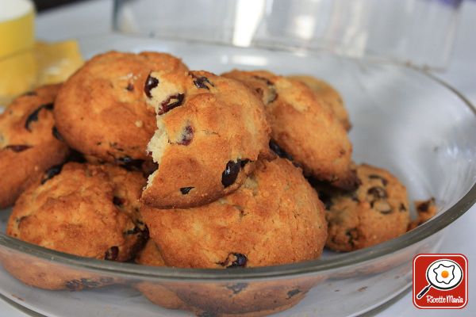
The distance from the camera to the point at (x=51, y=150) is 390 mm.
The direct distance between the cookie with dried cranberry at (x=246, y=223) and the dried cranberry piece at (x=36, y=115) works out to 119 mm.
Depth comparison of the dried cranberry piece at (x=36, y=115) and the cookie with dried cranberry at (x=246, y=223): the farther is the dried cranberry piece.
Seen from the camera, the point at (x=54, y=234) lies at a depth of 345 mm.
